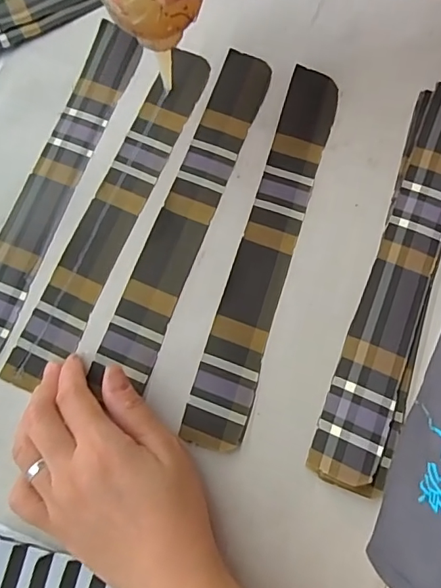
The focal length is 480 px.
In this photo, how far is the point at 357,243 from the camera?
1.023 feet

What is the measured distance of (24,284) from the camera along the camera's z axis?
1.052 feet

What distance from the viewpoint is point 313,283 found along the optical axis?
308mm

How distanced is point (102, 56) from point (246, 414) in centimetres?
28.0

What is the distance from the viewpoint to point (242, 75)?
0.344m

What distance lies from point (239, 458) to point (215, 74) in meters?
0.265

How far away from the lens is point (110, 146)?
33.8 centimetres

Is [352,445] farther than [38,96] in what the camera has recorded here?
No

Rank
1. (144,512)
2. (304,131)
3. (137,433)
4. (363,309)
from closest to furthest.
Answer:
(144,512), (137,433), (363,309), (304,131)

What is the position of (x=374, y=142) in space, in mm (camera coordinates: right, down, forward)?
(107, -106, 323)

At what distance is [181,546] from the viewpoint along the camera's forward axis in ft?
0.804

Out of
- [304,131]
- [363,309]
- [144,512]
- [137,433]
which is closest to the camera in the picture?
[144,512]

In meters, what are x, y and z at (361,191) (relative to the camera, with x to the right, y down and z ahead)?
(0.096, -0.070, 0.318)

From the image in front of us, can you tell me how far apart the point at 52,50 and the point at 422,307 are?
325mm

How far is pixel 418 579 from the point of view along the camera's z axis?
0.637 feet

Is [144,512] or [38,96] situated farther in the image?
[38,96]

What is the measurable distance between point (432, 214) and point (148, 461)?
226 millimetres

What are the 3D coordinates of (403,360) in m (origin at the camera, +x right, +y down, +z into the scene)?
(0.109, 0.039, 0.285)

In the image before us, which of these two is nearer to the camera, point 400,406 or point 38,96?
point 400,406

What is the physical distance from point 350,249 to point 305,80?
128 mm

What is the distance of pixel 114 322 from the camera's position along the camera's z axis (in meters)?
0.313

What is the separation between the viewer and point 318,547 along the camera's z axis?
273 mm

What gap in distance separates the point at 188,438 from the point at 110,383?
0.190ft
